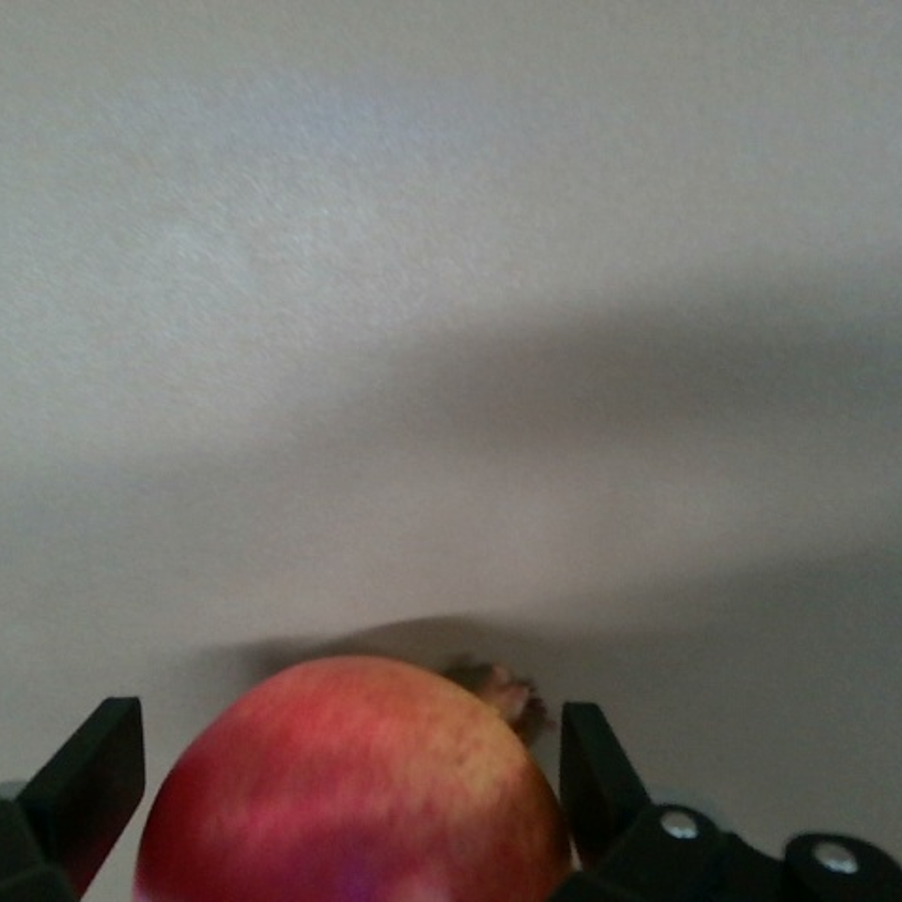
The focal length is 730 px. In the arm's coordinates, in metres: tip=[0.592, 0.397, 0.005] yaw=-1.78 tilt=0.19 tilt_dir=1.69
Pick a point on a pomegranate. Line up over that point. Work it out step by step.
Pomegranate: at (356, 790)
Spot straight below the gripper: (359, 718)
Gap right in the picture ≈ 0.009 m
Gap up in the picture ≈ 0.010 m (measured parallel to the ground, though from here the point appears below the landing spot)
Picture right, in the arm's axes = (cos(yaw), sin(yaw)) = (cos(-1.78), sin(-1.78)) = (-0.208, -0.978)
Picture up, in the arm's axes = (-sin(yaw), cos(yaw)) = (0.978, -0.208)
Move = gap right * picture right + gap up * picture up = 0.009 * (-0.208, -0.978) + 0.010 * (0.978, -0.208) = (0.008, -0.011) m
New position = tip + move = (0.592, 0.397) + (0.008, -0.011) = (0.600, 0.386) m
Length of the move = sqrt(0.008^2 + (-0.011)^2) = 0.014 m
Lined up before moving (within 0.02 m)? 0.014 < 0.02, so yes
